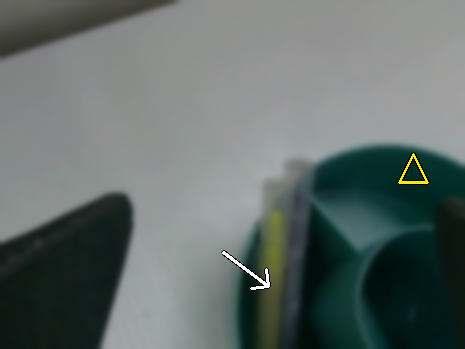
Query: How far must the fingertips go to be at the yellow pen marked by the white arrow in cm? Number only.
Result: 8.0
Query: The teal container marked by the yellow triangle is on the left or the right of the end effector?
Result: right
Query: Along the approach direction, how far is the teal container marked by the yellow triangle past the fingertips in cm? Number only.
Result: 7.6
